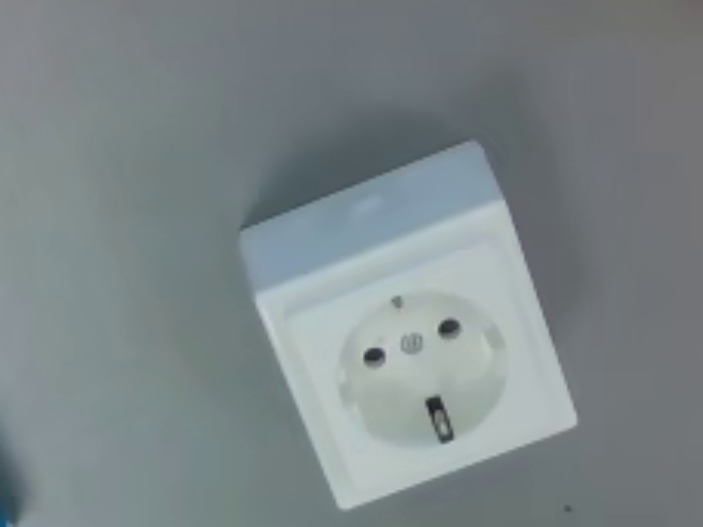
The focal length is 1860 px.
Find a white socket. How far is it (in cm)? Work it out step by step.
Location: (396, 297)
Edges: (356, 187), (461, 467)
Span in pixels = sqrt((461 - 356)^2 + (467 - 187)^2) = 299 px
Real span ≈ 7.2 cm
Depth = focal length * real span / span in pixels = 1860 * 7.2 / 299 = 44.8 cm
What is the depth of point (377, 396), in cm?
44.8
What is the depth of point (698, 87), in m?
0.453
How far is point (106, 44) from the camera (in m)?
0.444
